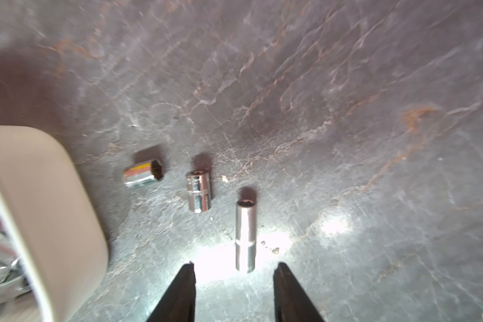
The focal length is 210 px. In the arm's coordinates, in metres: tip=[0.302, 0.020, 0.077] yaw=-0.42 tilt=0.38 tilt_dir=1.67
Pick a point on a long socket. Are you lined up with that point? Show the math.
Long socket: at (245, 235)
Spot straight below the gripper: (248, 222)
Offset right in the picture ~ -0.002 m
Offset up in the picture ~ -0.011 m
Picture right, in the arm's axes = (cos(yaw), sin(yaw)) = (cos(-0.42), sin(-0.42)) = (0.913, -0.408)
Picture up, in the arm's axes = (-sin(yaw), cos(yaw)) = (0.408, 0.913)
Move = offset right * picture right + offset up * picture up = -0.002 * (0.913, -0.408) + (-0.011) * (0.408, 0.913) = (-0.006, -0.009) m
Goal = tip + move = (0.302, 0.020) + (-0.006, -0.009) = (0.296, 0.011) m
Length of the move = sqrt((-0.006)**2 + (-0.009)**2) = 0.011 m
Lined up (within 0.02 m)? 0.011 < 0.02, so yes
